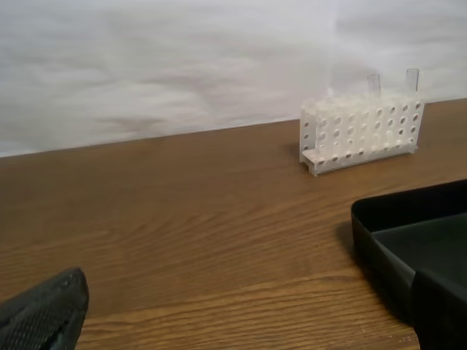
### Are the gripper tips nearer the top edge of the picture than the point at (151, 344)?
yes

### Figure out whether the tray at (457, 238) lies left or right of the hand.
right

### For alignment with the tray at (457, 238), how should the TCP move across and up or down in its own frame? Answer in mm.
right: 213mm / down: 151mm

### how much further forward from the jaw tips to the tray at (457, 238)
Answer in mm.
approx. 224mm

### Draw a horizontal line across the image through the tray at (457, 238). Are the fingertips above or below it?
below

